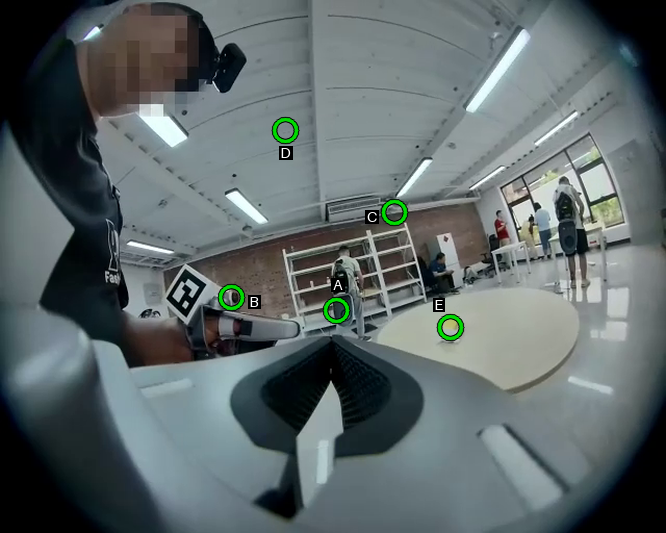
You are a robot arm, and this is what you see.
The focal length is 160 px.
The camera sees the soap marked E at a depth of 0.55 m.
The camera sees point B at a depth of 0.22 m.
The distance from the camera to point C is 4.28 m.
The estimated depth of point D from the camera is 1.53 m.
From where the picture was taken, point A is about 2.36 m away.
